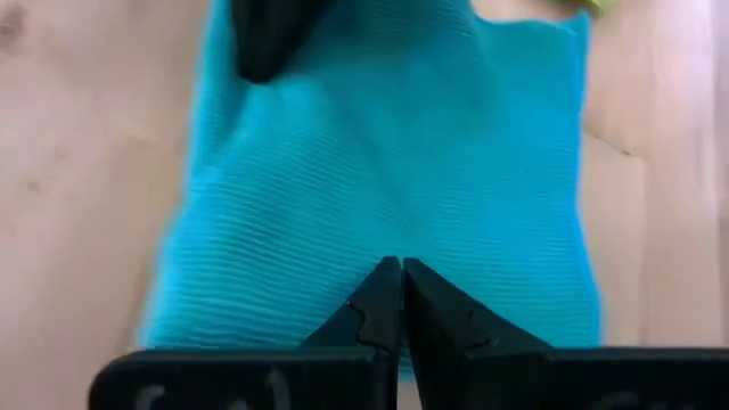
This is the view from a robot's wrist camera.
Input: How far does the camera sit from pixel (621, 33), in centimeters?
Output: The distance between the lens and pixel (621, 33) is 19.9 cm.
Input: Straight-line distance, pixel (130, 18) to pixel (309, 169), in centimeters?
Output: The direct distance between pixel (130, 18) and pixel (309, 169) works out to 8.3 cm.
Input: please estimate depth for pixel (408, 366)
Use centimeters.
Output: The depth of pixel (408, 366) is 11.8 cm.
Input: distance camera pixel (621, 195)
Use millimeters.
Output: Measured from the camera, pixel (621, 195) is 171 mm away.
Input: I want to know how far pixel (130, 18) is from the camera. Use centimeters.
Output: The distance from the camera to pixel (130, 18) is 12.8 cm.
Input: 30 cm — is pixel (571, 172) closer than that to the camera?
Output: yes
